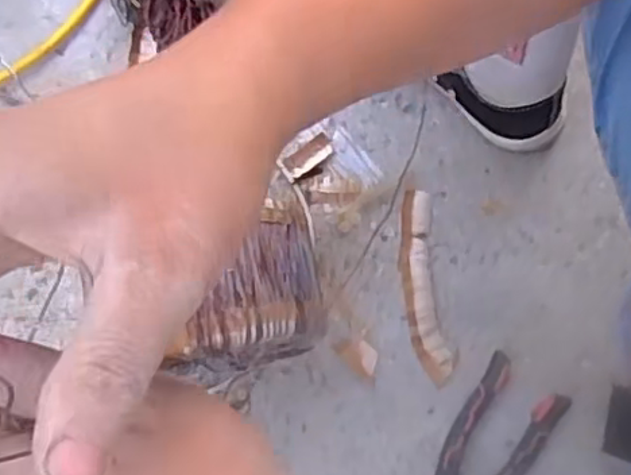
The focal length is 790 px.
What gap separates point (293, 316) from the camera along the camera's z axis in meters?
0.504

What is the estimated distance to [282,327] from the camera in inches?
19.61

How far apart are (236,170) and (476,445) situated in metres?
0.454

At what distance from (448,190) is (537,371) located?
0.541ft

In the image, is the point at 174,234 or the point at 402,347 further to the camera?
the point at 402,347

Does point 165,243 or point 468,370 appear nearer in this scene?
point 165,243

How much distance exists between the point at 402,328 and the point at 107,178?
1.518 ft

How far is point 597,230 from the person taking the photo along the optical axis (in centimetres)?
65.3

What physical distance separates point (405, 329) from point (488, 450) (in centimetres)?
11.1

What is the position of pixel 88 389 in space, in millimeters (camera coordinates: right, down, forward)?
(-52, 35, 181)

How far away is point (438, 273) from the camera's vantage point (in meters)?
0.637

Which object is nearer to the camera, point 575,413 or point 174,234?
point 174,234

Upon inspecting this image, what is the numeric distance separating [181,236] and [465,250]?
0.487 m

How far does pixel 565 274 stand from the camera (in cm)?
64.7

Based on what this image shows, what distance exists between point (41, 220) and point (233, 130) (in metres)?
0.054

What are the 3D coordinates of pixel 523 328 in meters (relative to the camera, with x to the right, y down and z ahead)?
(0.169, 0.074, 0.632)

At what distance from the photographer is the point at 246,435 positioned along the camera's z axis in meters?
0.241

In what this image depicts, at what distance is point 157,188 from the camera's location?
0.195m

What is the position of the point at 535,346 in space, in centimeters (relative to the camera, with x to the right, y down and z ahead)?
(17.7, 8.7, 62.5)

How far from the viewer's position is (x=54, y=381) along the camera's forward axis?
0.183 metres

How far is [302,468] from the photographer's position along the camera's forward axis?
60.0cm
